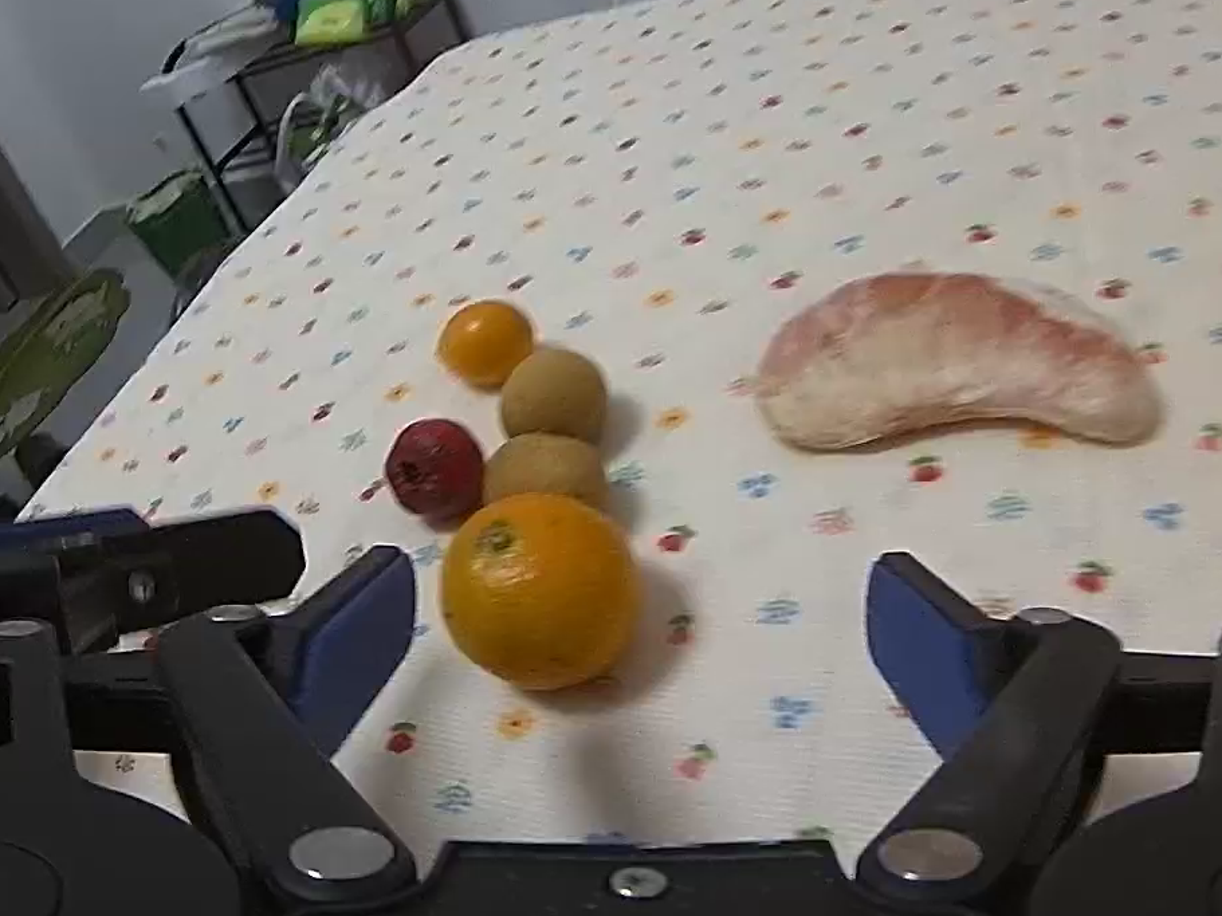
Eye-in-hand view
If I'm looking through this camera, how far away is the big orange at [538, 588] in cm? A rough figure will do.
18 centimetres

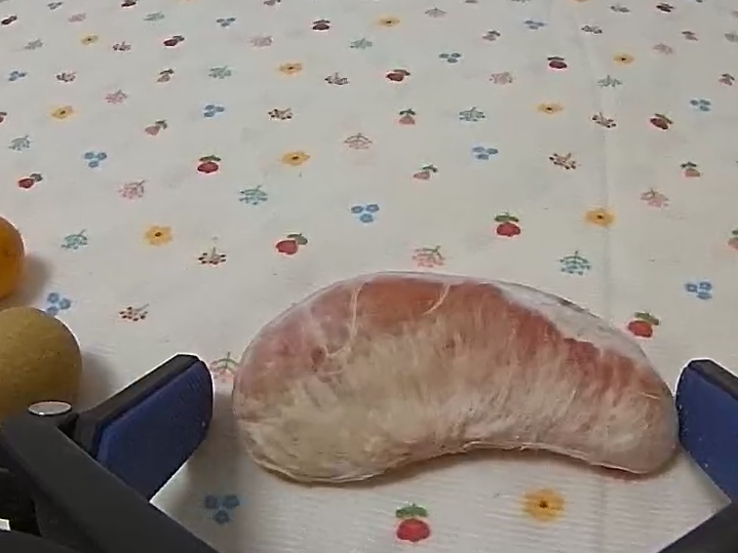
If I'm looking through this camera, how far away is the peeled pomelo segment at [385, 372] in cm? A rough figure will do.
14 centimetres

